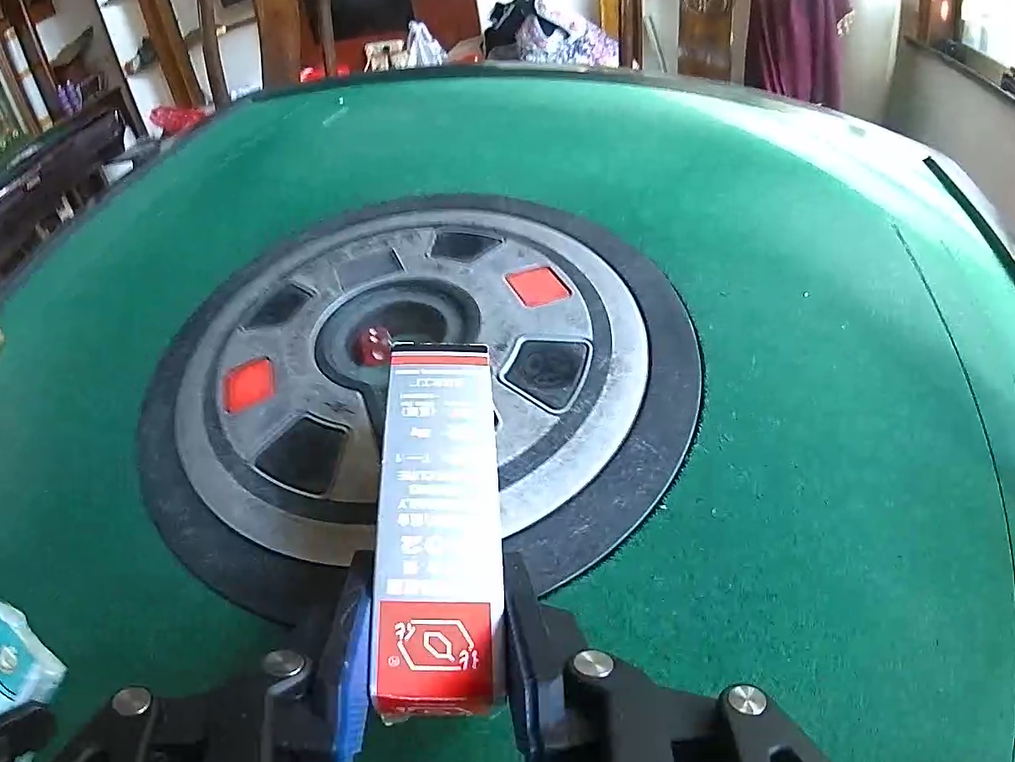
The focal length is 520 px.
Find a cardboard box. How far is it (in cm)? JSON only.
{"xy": [436, 660], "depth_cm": 9.1}
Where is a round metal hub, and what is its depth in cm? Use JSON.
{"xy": [259, 429], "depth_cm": 18.2}
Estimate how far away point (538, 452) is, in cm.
15.7
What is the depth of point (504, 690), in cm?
8.8
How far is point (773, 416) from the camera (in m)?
0.15
